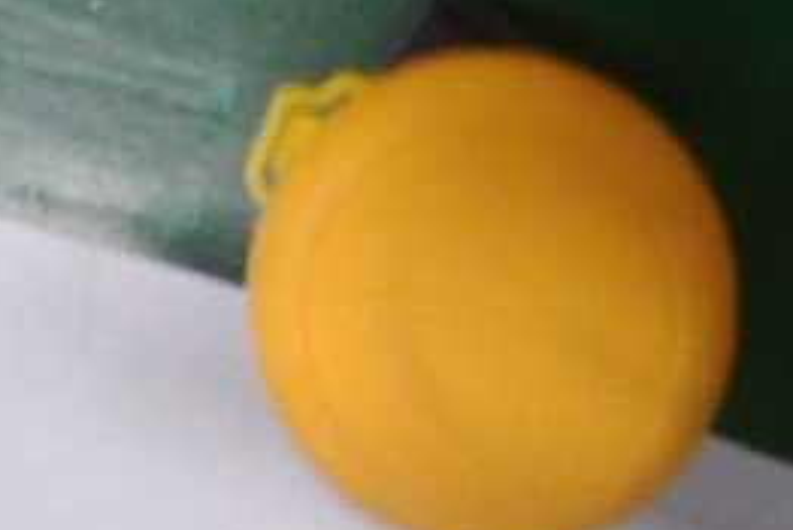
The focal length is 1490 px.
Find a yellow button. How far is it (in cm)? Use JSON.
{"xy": [494, 286], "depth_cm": 14.4}
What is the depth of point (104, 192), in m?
0.194
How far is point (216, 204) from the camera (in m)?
0.192
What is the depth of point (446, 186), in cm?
14.6
